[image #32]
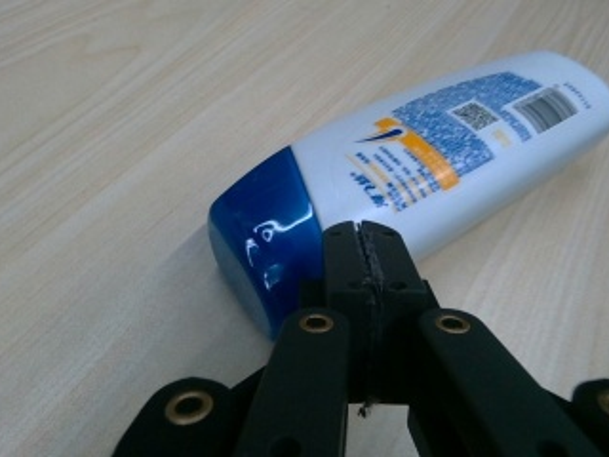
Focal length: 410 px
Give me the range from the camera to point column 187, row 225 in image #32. 14.9 cm
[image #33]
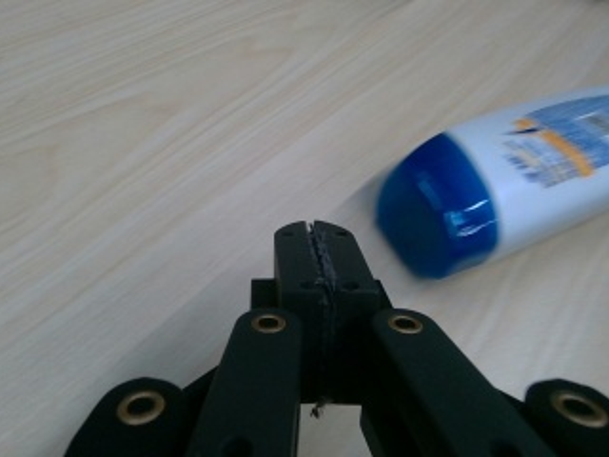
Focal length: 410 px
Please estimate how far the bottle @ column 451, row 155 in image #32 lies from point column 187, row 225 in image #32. 9.4 cm
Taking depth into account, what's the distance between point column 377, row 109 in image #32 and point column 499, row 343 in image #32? 10.0 cm
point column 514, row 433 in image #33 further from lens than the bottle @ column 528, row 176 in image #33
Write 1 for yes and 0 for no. 0
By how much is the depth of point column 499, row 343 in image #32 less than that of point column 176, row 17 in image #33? 16.3 cm
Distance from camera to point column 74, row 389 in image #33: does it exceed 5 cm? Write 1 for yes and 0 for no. 1
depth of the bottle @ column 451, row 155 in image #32 13.2 cm
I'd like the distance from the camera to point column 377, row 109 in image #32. 14.3 cm
